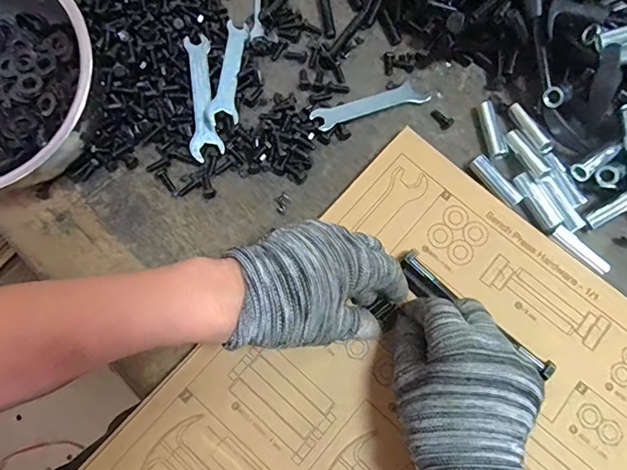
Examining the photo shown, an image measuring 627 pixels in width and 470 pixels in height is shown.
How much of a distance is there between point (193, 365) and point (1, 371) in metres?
0.114

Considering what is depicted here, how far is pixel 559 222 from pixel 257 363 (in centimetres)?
26.3

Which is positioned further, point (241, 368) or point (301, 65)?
point (301, 65)

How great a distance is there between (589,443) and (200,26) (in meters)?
0.459

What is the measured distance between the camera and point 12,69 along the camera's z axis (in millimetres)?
374

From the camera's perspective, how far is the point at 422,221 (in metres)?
0.370

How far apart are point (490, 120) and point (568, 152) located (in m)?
0.076

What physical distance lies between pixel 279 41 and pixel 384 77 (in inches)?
4.01

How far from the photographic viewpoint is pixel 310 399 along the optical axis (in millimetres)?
330

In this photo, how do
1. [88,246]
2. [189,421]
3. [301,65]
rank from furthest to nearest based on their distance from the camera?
[301,65] → [88,246] → [189,421]

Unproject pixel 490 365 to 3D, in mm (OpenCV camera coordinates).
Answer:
(98, 72, 255)

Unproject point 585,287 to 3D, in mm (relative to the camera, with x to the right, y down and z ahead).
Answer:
(212, 41, 358)

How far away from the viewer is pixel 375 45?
0.431 metres

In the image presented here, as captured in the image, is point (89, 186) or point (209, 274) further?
point (89, 186)

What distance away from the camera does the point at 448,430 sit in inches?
9.99

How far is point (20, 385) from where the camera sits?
267 mm

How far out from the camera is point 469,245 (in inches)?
14.45

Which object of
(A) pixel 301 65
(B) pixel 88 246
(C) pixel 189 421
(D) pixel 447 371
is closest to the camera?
(D) pixel 447 371

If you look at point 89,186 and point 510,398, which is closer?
point 510,398

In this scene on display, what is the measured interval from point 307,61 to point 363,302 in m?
0.226

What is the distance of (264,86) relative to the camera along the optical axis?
1.340 feet

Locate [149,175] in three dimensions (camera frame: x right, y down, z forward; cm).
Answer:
(-13.7, -4.9, 38.5)

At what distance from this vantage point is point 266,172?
1.262 feet
